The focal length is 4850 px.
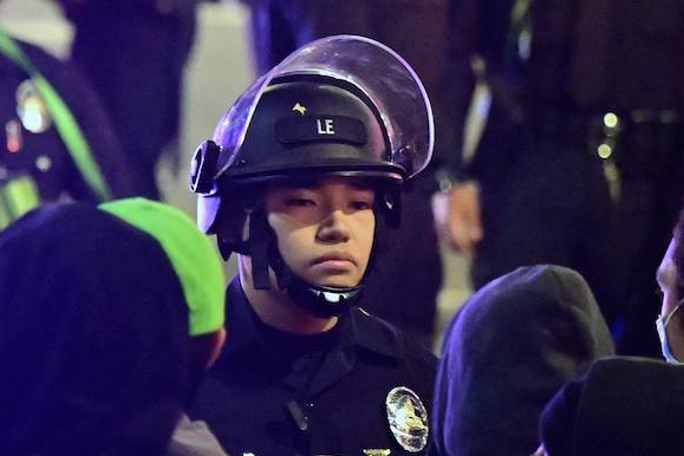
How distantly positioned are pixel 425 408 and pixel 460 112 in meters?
5.83

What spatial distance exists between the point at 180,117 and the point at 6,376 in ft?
38.7

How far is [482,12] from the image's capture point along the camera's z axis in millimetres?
14880

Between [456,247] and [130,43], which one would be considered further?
[130,43]

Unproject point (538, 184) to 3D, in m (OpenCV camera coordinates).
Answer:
(0.58, -0.13, 14.28)

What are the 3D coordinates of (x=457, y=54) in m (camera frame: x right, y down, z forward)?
(0.35, -0.52, 14.66)

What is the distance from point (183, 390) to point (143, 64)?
11242 millimetres

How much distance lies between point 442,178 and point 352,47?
5.15 metres

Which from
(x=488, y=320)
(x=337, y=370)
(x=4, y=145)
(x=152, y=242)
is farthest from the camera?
(x=4, y=145)

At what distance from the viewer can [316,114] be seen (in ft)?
28.6

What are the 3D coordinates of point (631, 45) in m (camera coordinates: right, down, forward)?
(0.85, -0.54, 14.28)

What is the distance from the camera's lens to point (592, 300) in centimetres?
765

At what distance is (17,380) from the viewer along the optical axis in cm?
621

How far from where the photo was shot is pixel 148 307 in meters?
6.18

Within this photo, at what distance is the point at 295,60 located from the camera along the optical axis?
9139 mm

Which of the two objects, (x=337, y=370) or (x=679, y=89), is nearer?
(x=337, y=370)

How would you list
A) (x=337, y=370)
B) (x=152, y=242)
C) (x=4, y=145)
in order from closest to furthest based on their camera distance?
1. (x=152, y=242)
2. (x=337, y=370)
3. (x=4, y=145)

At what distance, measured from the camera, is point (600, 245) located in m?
14.2

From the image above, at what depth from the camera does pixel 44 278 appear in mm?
6161

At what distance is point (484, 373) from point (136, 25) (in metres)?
10.3

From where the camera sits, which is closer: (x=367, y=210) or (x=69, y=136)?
(x=367, y=210)

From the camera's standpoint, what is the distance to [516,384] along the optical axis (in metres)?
7.24

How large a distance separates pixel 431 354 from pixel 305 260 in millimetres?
577
